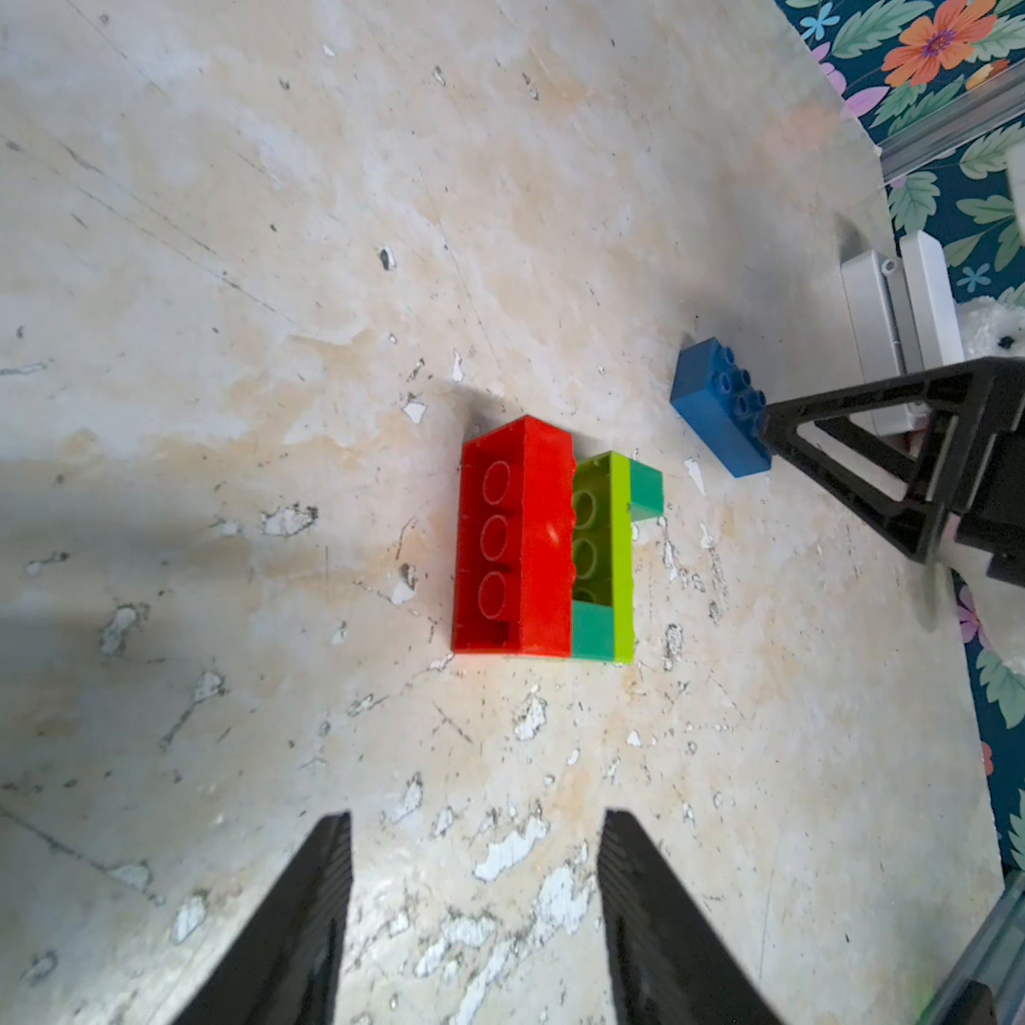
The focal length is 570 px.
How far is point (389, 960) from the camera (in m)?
0.148
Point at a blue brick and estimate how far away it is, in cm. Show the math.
Position in the image: (715, 396)
Endpoints: (682, 351), (768, 467)
Size in the image = √((768 - 682)² + (467 - 351)²) = 144 px
Actual size ≈ 7.0 cm
Distance = focal length × actual size / size in the image = 570 × 7.0 / 144 = 27.7 cm
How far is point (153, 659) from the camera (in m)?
0.125
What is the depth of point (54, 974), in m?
0.107
